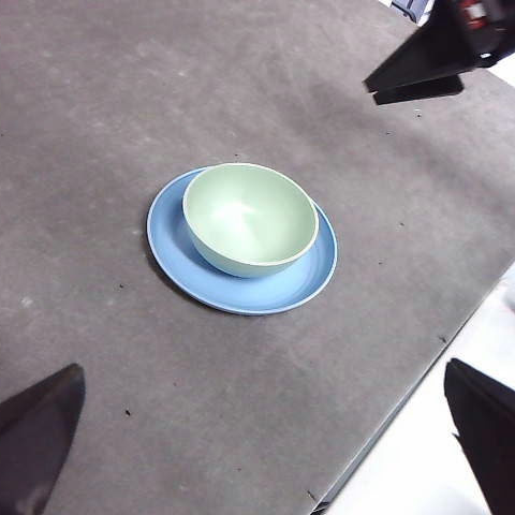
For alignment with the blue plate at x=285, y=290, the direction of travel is right.
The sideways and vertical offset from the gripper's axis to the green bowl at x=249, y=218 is 0.020 meters left and 0.075 meters down.
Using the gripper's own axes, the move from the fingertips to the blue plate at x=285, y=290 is 0.018 meters right, 0.131 meters down and 0.343 meters forward.
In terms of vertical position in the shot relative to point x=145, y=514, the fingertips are further up.
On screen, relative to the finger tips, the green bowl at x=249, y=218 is higher.
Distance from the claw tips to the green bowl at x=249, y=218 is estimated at 0.419 meters.
